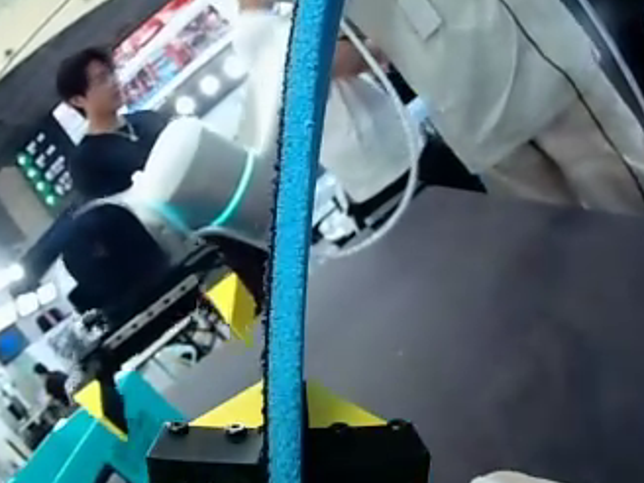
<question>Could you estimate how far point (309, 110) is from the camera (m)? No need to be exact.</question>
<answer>Approx. 0.06 metres</answer>
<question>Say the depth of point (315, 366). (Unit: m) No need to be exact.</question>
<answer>Approx. 0.55 metres</answer>
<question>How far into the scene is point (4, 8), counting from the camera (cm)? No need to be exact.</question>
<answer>Approx. 371 centimetres</answer>
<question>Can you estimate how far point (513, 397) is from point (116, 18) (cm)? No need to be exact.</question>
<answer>Approx. 653 centimetres</answer>
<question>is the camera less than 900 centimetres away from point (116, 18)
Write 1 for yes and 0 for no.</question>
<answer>1</answer>
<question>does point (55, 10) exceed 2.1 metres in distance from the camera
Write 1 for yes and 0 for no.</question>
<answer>1</answer>
